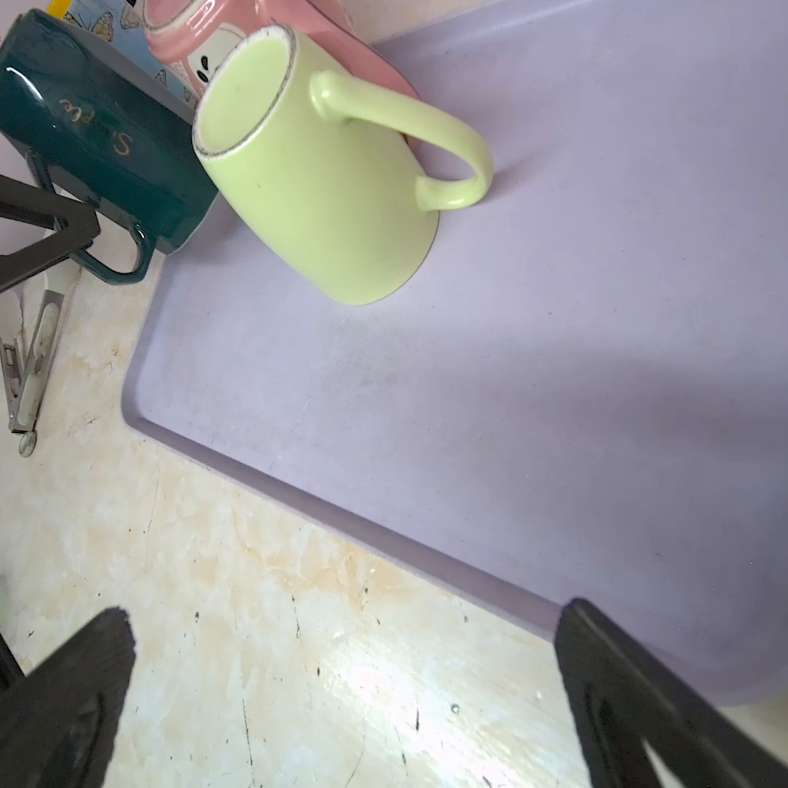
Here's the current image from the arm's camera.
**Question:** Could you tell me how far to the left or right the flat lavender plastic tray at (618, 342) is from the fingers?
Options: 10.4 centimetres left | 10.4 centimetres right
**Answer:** 10.4 centimetres right

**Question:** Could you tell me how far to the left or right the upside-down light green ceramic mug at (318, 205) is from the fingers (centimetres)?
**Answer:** 1.3 centimetres left

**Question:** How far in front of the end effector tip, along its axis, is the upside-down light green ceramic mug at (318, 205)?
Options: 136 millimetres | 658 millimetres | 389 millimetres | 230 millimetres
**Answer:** 136 millimetres

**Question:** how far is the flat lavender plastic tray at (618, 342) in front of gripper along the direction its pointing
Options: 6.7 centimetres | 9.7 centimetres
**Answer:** 9.7 centimetres

